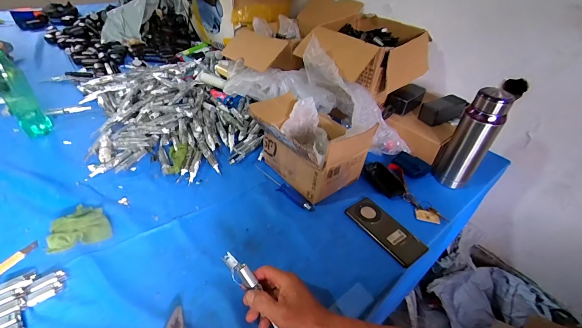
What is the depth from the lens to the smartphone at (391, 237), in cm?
59.9
